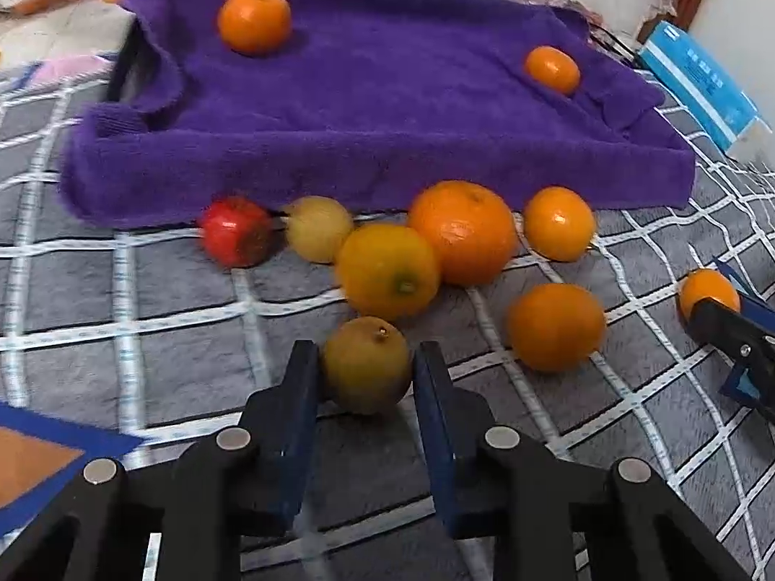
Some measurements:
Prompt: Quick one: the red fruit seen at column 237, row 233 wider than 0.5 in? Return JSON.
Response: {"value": true}

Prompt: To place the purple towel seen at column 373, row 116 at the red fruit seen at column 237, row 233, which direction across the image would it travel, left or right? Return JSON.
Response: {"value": "left"}

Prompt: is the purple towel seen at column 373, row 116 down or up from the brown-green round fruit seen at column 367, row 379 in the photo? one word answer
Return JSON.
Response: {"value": "up"}

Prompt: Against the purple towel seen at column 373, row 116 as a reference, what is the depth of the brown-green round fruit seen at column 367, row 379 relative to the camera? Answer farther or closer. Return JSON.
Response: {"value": "closer"}

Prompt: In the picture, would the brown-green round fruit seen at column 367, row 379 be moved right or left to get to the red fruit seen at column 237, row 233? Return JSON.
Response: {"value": "left"}

